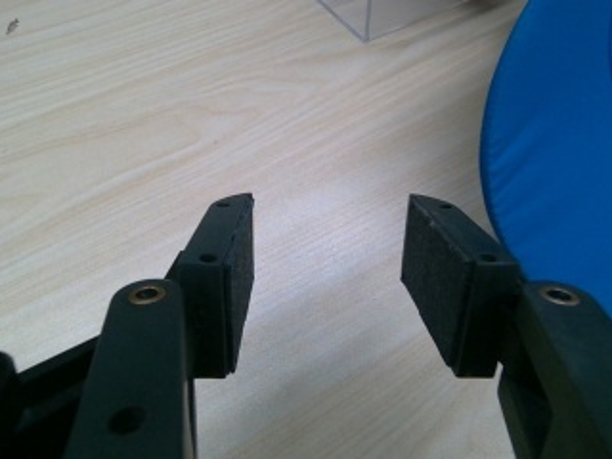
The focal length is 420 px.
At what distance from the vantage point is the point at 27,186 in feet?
0.600

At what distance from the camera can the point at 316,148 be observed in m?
0.190

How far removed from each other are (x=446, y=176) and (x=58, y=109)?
0.192 m

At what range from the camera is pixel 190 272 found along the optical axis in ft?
0.252

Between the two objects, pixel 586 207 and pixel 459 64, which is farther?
pixel 459 64

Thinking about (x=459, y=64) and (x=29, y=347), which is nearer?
(x=29, y=347)

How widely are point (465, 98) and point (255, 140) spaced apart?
0.105 metres

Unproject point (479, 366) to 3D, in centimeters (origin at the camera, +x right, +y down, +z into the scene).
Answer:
(3.4, 2.7, 8.1)

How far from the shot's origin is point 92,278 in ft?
0.519

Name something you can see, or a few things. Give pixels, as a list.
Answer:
- clear stand (377, 16)

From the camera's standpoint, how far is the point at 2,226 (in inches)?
6.77

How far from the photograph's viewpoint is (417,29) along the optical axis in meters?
0.235

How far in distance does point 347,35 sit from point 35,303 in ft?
0.663

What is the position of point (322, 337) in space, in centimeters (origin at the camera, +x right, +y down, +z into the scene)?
(0.6, 3.7, 14.4)

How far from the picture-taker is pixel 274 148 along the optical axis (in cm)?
19.1

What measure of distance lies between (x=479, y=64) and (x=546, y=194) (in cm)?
10.0

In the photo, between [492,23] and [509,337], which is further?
[492,23]

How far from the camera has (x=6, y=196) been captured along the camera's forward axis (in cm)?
18.0
